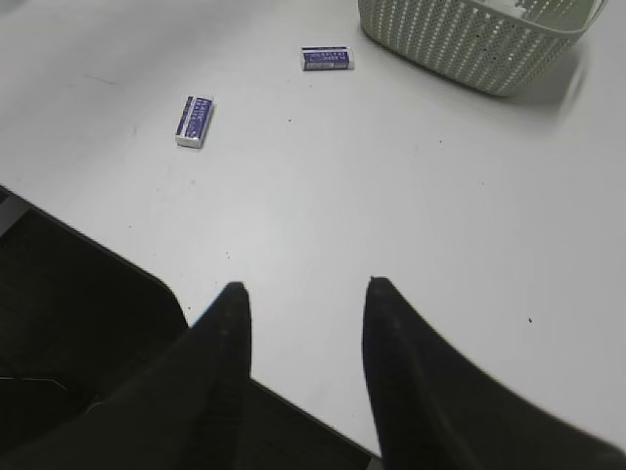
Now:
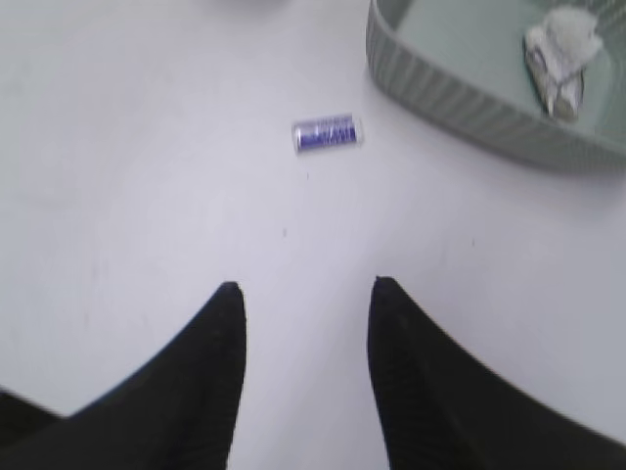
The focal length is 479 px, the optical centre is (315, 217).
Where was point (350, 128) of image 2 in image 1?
[345, 52]
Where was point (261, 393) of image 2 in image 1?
[260, 222]
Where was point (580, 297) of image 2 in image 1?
[535, 181]
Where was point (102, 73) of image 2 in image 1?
[164, 12]
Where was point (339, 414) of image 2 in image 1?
[328, 246]
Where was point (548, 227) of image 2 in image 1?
[503, 133]
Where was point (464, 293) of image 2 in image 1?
[436, 169]
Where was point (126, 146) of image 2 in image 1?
[174, 52]
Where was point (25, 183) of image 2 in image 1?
[93, 66]
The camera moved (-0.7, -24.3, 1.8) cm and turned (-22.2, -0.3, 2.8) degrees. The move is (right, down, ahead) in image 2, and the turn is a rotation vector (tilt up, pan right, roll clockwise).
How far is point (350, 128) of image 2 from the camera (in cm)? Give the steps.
In image 1: (345, 52)
Lens distortion: small
Without the rotation = (345, 52) rotated by (22.2, 0.3, -2.8) degrees = (340, -204)
Shift in y = -204 − 128 = -332 px
Pixels from centre = -204 − 217 = -421 px
Depth = (focal length × move down − pixels from centre × move ahead) / shift = (479 × (-24.3) − (-421) × 1.8) / (-332) = (-11639.7 − (-757.8)) / (-332) = -10881.9 / (-332) = 32.8 cm
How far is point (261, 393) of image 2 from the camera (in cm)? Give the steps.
In image 1: (260, 222)
Lens distortion: small
Without the rotation = (260, 222) rotated by (22.2, 0.3, -2.8) degrees = (254, 30)
Shift in y = 30 − 393 = -363 px
Pixels from centre = 30 − 217 = -187 px
Depth = (focal length × move down − pixels from centre × move ahead) / shift = (479 × (-24.3) − (-187) × 1.8) / (-363) = (-11639.7 − (-336.6)) / (-363) = -11303.1 / (-363) = 31.1 cm
